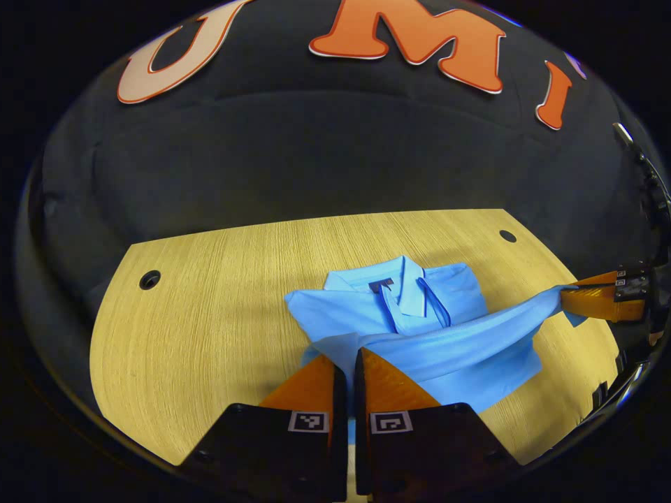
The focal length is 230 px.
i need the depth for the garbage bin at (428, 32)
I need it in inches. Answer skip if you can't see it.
skip
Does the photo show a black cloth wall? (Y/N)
Y.
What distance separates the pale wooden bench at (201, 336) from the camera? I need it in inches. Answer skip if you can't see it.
10.4 inches.
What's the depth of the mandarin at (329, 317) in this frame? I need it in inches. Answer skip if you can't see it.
skip
